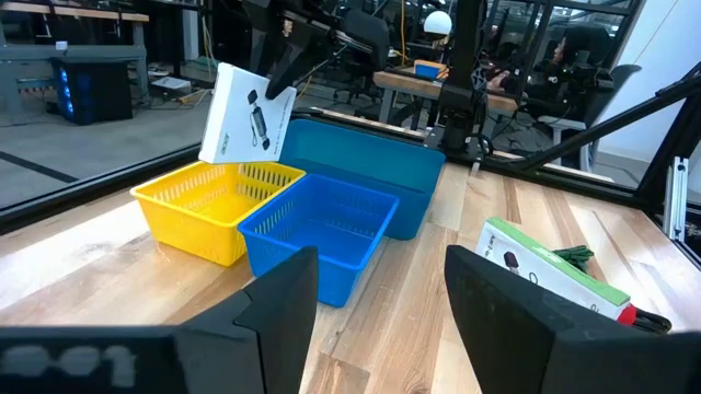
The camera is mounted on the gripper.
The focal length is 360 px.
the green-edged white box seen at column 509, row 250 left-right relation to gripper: right
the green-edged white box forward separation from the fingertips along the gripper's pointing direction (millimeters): 170
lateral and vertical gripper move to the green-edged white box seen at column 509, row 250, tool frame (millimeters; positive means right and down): [122, 86]
